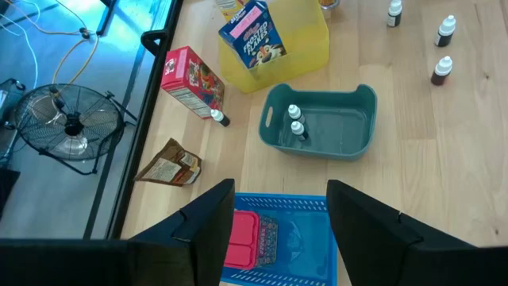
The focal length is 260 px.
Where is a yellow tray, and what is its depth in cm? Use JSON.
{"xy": [297, 15], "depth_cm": 47.2}
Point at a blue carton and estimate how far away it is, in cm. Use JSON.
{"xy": [249, 34], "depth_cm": 38.3}
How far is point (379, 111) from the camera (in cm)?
37.9
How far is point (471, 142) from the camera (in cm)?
32.1
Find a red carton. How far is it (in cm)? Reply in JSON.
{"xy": [191, 83], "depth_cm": 41.1}
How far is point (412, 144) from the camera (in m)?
0.35
